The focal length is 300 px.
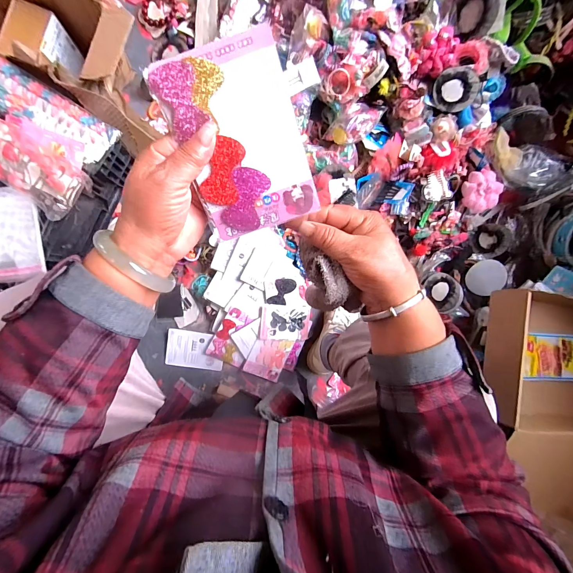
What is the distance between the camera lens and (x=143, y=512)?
7.64 inches

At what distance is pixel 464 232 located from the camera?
0.841m

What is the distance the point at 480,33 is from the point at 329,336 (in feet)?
2.433

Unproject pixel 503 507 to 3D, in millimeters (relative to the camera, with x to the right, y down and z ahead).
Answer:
(170, 173, 234)

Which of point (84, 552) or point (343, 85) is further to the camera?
point (343, 85)

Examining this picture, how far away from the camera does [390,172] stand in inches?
29.25

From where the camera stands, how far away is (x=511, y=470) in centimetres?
26.8

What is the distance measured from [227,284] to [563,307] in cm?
86.8

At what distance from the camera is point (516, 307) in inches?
23.86

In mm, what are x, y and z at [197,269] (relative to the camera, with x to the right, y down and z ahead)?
(-227, -44, 761)

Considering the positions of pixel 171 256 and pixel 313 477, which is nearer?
pixel 313 477

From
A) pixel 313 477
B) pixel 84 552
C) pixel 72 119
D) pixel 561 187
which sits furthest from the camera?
pixel 561 187

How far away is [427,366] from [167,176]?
26.5 centimetres

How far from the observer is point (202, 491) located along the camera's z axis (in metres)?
0.221

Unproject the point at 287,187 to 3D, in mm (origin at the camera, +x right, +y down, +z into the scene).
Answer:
(1, -86, 263)

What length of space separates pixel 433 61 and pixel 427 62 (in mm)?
11

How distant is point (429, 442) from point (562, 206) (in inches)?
32.12

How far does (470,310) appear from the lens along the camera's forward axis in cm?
78.4

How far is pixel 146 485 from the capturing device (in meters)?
0.211

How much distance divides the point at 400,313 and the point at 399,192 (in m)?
0.579

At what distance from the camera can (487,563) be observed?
185mm

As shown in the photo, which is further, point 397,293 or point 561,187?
point 561,187

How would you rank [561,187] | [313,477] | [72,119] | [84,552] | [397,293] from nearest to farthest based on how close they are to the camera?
[84,552] < [313,477] < [397,293] < [72,119] < [561,187]
